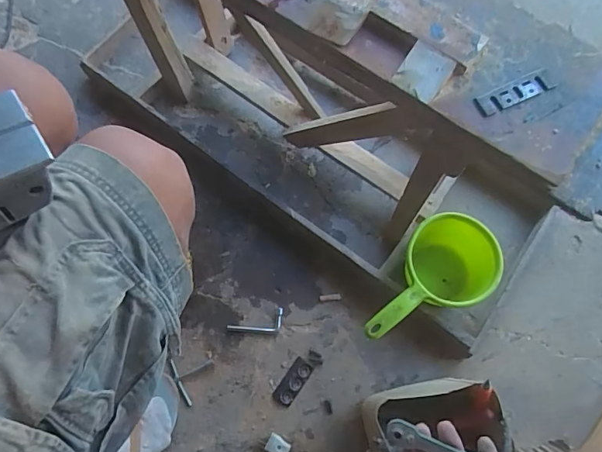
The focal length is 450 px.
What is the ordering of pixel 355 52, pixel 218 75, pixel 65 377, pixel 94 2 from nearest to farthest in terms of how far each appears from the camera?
1. pixel 65 377
2. pixel 355 52
3. pixel 218 75
4. pixel 94 2

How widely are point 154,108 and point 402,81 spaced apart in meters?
0.618

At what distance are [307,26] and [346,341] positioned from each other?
0.524 m

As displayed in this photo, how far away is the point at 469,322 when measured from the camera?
2.644 ft

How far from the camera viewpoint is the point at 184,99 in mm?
948

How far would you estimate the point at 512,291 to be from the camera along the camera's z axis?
0.818 metres

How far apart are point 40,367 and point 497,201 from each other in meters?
0.791

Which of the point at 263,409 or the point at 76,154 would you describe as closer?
the point at 76,154

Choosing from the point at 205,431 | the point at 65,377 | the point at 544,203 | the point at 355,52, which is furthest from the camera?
the point at 544,203

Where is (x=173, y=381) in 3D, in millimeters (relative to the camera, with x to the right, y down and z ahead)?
(-218, 264, 765)

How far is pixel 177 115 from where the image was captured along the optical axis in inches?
37.80

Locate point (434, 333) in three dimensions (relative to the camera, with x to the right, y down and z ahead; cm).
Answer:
(22.4, 18.1, 76.0)

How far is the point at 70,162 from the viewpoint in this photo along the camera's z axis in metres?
0.382

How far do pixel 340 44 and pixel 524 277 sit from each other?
1.893 feet

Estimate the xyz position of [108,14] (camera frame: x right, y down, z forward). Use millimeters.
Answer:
(-444, -487, 1038)

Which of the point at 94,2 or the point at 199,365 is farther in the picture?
the point at 94,2

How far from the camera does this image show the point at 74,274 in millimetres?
350

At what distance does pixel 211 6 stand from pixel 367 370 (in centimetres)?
75.1

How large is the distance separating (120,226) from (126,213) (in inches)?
0.46

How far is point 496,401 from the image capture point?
0.604m

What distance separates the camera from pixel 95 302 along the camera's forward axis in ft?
1.140

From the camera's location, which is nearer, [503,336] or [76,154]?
[76,154]

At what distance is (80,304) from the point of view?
1.130 feet
